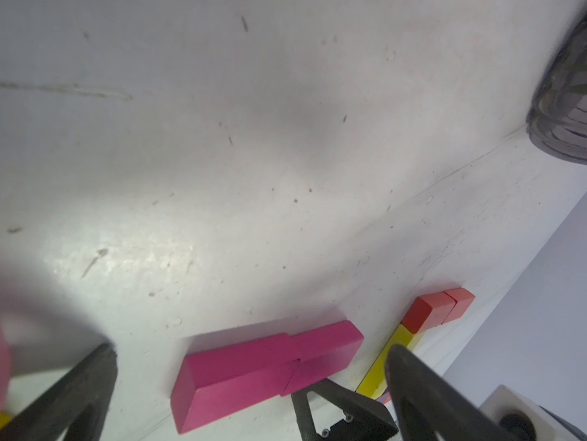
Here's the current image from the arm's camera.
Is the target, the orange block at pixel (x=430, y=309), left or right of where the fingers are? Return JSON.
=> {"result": "right"}
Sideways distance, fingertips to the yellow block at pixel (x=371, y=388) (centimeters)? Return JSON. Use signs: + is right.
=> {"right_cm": 11.8}
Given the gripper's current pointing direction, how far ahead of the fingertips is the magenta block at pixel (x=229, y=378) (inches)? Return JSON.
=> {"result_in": 0.4}
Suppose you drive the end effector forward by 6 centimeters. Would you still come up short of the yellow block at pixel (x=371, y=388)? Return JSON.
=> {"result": true}
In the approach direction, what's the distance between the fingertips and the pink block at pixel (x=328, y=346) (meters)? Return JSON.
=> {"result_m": 0.045}
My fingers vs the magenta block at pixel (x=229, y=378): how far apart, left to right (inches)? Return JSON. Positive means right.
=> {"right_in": -0.4}
